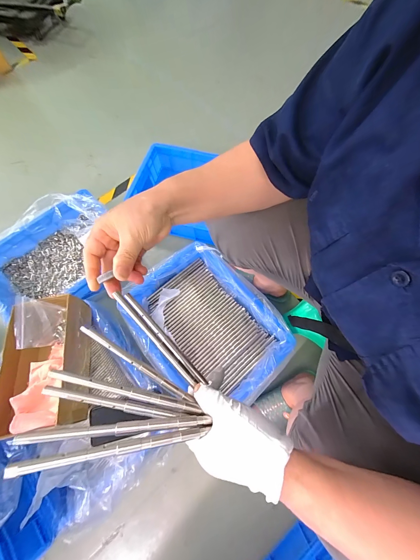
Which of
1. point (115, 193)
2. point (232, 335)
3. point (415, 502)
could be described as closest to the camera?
point (415, 502)

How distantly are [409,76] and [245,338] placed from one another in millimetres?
584

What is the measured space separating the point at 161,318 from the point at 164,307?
3.3 cm

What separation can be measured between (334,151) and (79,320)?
2.024 ft

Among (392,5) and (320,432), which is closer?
(392,5)

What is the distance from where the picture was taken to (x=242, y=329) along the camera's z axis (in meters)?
0.653

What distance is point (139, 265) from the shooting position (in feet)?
0.892

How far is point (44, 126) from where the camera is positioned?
138.9 cm

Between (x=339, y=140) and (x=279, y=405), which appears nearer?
(x=339, y=140)

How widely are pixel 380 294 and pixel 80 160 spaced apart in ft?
6.333

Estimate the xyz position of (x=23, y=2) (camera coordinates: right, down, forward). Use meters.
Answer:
(-0.984, -1.461, 1.170)

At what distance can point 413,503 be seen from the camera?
0.182 metres

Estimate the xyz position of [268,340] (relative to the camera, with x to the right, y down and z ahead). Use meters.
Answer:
(0.170, 0.176, 0.649)

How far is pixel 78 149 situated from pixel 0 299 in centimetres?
138.7

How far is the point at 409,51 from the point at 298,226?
23.5 cm

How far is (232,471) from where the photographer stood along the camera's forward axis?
8.05 inches

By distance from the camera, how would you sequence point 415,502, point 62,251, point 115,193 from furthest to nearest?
1. point 115,193
2. point 62,251
3. point 415,502

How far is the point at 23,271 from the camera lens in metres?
0.758

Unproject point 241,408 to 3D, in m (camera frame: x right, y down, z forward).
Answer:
(0.030, 0.124, 0.215)

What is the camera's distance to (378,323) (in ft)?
0.684

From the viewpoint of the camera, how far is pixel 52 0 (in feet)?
3.689

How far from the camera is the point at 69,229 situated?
30.69 inches

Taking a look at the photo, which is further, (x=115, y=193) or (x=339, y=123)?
(x=115, y=193)
